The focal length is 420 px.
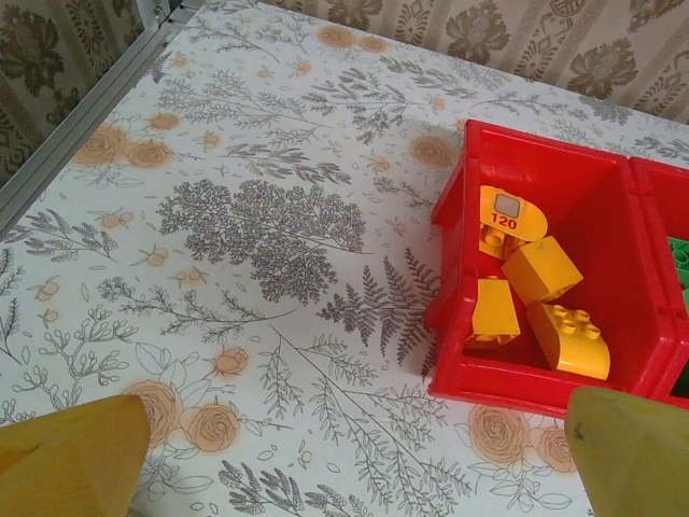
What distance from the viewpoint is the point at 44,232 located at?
292mm

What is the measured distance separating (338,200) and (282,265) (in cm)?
7.5

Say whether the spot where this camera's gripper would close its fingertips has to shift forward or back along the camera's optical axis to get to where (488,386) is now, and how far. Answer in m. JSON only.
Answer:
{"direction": "forward", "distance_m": 0.148}

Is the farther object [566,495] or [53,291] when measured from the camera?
[53,291]

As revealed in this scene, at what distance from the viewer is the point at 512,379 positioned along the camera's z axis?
24.1 centimetres

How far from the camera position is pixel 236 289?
290mm

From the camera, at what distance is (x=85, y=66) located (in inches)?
16.51

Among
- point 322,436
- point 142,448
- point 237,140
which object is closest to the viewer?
point 142,448

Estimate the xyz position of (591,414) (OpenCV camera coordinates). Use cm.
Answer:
(5.0, 3.2, 8.5)

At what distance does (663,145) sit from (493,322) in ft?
1.09

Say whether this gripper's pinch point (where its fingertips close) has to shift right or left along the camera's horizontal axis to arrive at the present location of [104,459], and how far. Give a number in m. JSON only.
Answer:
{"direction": "left", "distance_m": 0.049}

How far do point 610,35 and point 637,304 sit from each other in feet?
1.05

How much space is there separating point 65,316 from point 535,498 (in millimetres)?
312

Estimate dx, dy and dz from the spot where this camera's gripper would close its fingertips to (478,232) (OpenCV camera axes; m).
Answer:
(0.074, -0.050, 0.149)

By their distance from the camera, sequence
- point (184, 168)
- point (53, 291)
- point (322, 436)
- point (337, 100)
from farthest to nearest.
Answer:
1. point (337, 100)
2. point (184, 168)
3. point (53, 291)
4. point (322, 436)

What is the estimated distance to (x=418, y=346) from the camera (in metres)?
0.29

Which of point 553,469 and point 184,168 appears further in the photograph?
point 184,168

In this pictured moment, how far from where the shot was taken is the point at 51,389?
24.3cm

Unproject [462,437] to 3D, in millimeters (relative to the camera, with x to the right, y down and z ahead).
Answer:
(71, 112, 261)

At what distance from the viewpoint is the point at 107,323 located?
0.27m

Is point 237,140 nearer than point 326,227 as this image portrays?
No

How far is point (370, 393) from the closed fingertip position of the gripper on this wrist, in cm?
18.1

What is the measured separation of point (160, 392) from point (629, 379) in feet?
0.90

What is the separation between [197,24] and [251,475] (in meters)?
0.43

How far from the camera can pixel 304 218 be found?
12.90 inches

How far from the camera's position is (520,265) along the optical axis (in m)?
0.30

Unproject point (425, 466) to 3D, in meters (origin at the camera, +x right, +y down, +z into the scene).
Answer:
(0.046, 0.124, 0.249)
